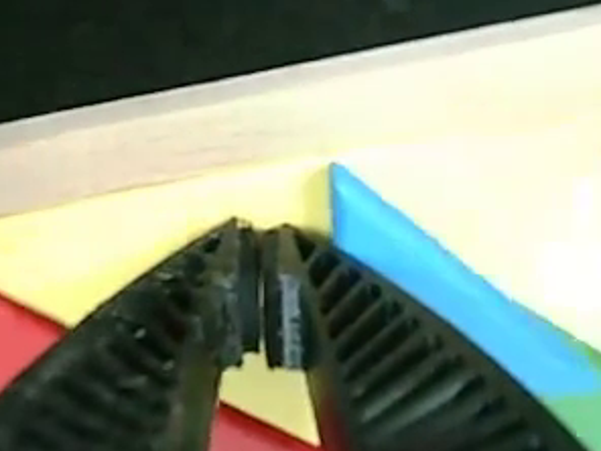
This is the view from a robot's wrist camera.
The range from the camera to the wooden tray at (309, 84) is 12.5 centimeters.
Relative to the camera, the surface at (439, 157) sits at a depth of 13.1 centimeters.
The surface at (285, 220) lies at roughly 13.4 centimeters from the camera.
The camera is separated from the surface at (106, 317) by 11.0 centimeters.
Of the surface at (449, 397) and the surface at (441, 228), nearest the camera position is the surface at (449, 397).
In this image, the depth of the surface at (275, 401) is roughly 14.2 centimeters.
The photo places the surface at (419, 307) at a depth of 11.1 centimeters.
